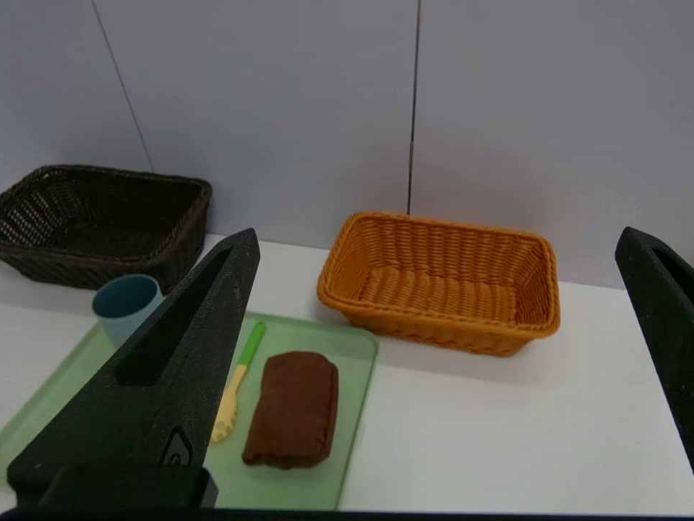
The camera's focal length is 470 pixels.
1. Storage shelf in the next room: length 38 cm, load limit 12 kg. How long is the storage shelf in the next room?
38 cm
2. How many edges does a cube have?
12 edges
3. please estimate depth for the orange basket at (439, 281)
685 mm
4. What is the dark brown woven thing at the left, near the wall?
A basket
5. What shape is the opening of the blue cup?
Round
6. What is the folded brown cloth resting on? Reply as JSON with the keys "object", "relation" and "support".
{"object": "folded brown cloth", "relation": "on", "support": "green tray"}
